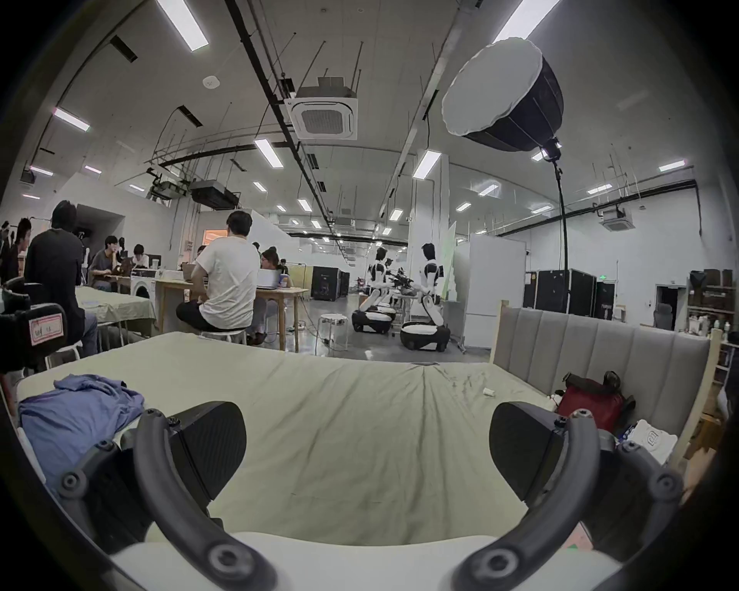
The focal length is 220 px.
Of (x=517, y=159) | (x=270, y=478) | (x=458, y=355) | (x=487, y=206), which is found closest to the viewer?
(x=270, y=478)

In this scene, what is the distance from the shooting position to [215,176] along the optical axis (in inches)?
221.73

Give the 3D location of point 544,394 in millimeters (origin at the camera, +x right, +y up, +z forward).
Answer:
(747, -422, 680)

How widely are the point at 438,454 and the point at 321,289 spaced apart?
7620 mm

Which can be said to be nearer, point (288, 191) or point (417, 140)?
point (417, 140)

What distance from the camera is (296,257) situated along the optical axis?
315.91 inches

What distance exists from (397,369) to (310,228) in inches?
321.04

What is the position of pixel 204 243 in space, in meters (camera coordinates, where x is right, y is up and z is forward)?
(-5.738, 1.830, 6.086)

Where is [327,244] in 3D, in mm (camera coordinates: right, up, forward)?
(-1594, 1975, 8105)

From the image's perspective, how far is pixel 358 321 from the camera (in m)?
3.811

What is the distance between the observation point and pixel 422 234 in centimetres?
595.2

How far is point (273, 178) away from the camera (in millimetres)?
6773

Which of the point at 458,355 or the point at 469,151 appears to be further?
the point at 469,151

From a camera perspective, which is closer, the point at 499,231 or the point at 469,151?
the point at 469,151

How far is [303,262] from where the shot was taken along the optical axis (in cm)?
803.3

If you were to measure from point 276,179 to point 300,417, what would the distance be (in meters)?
8.379

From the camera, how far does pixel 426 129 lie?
4.490m

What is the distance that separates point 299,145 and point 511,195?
23.687 feet

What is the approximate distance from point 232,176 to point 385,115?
5.664 m

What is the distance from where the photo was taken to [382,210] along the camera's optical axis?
304.52 inches

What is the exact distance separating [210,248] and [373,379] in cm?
136.0

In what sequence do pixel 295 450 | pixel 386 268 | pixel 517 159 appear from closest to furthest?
1. pixel 295 450
2. pixel 386 268
3. pixel 517 159

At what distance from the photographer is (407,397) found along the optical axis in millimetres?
736
